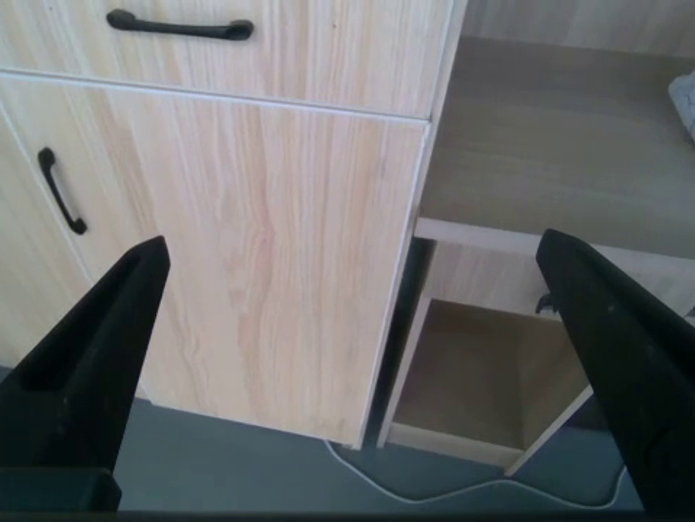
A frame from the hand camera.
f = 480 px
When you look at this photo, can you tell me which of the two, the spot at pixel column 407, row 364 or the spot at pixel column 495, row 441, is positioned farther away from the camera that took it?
spot at pixel column 495, row 441

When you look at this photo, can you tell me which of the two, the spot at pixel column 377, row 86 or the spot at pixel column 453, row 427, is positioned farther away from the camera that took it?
spot at pixel column 453, row 427

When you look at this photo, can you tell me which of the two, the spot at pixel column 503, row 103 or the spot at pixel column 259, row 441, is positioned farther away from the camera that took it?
spot at pixel column 259, row 441

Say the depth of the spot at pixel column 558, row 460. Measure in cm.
105.6

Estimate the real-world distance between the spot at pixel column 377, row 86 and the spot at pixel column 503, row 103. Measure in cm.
32.2

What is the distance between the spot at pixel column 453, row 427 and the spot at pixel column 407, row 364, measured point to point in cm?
27.0

